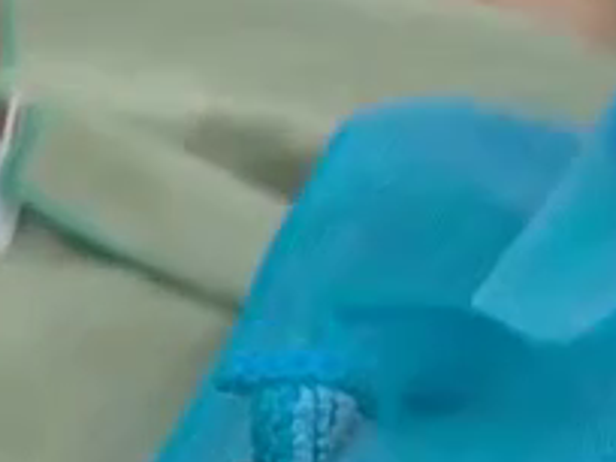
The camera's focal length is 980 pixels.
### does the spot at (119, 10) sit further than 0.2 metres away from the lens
Yes.

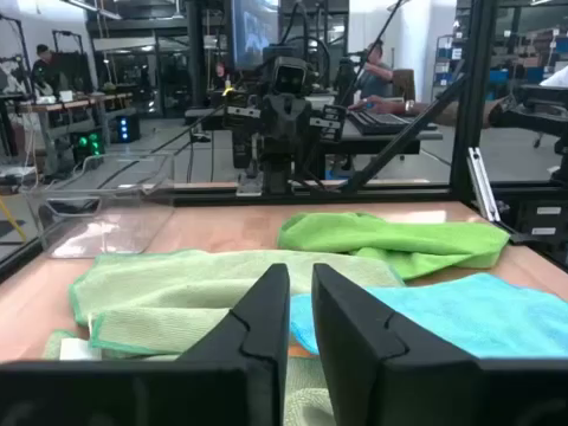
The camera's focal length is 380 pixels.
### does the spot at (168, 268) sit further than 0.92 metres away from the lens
No.

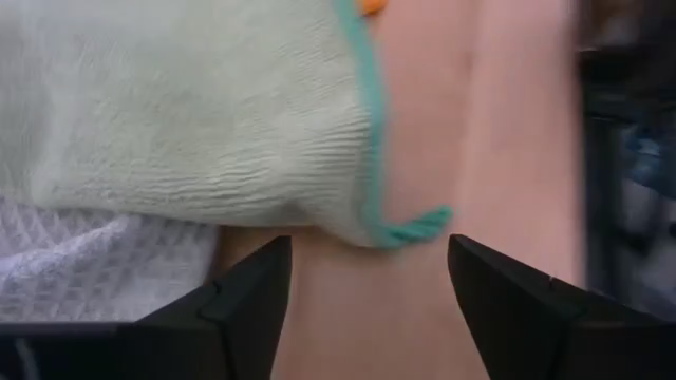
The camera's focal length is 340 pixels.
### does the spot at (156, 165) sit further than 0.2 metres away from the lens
No.

